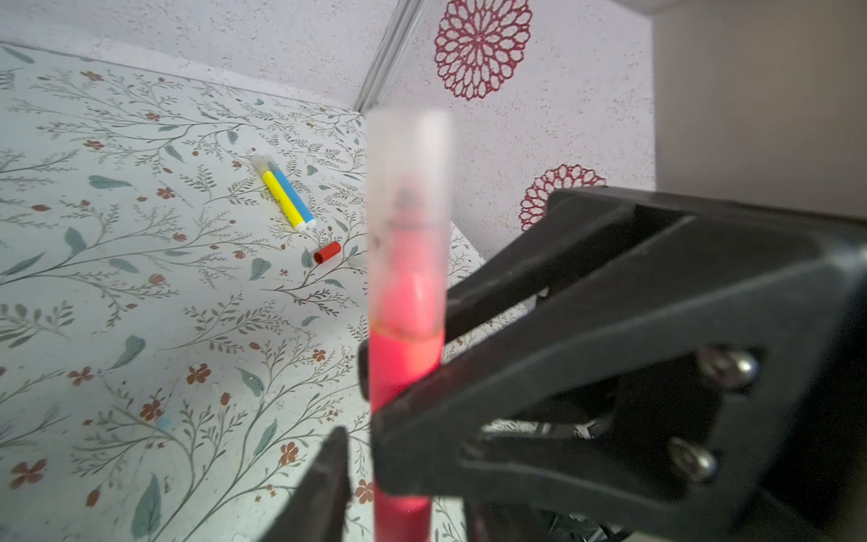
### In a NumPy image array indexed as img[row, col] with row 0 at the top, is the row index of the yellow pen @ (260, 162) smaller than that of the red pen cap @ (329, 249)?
Yes.

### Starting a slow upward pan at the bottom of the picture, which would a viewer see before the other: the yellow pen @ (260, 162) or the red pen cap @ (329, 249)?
The red pen cap.

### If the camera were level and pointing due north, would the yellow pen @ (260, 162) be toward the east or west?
West.

